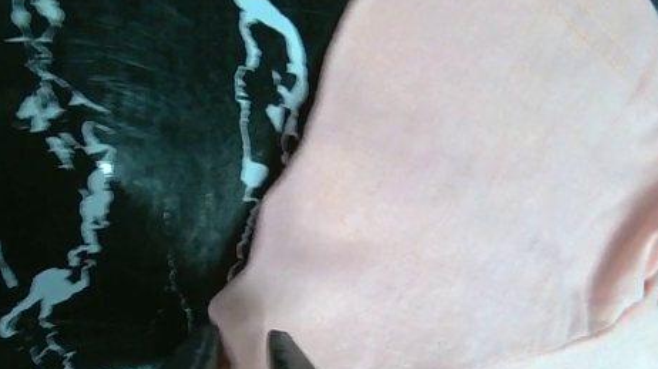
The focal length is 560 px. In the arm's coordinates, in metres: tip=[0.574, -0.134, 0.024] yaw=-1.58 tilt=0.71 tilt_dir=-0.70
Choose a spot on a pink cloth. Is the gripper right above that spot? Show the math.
Pink cloth: pixel (482, 208)
Spot straight below the gripper: (233, 332)
Error right in the picture: about 0.093 m
Error up in the picture: about 0.026 m
Picture right, in the arm's axes = (cos(yaw), sin(yaw)) = (cos(-1.58), sin(-1.58)) = (-0.009, -1.000)
Picture up, in the arm's axes = (-sin(yaw), cos(yaw)) = (1.000, -0.009)
Move = error right * picture right + error up * picture up = 0.093 * (-0.009, -1.000) + 0.026 * (1.000, -0.009) = (0.025, -0.093) m
Goal = tip + move = (0.574, -0.134) + (0.025, -0.093) = (0.599, -0.227) m
Distance to move = sqrt(0.025^2 + (-0.093)^2) = 0.096 m
Lined up (within 0.02 m)? 0.096 >= 0.02, so no
